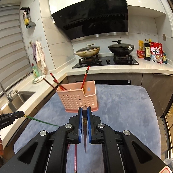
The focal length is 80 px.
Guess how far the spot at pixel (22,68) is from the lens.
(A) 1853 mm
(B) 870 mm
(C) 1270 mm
B
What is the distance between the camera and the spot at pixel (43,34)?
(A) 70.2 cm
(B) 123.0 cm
A
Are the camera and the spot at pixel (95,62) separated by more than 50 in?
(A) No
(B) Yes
A
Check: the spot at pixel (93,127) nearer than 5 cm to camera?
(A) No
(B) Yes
A
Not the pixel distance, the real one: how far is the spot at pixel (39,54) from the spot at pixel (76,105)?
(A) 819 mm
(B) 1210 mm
A
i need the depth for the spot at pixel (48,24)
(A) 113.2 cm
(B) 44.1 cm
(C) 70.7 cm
C
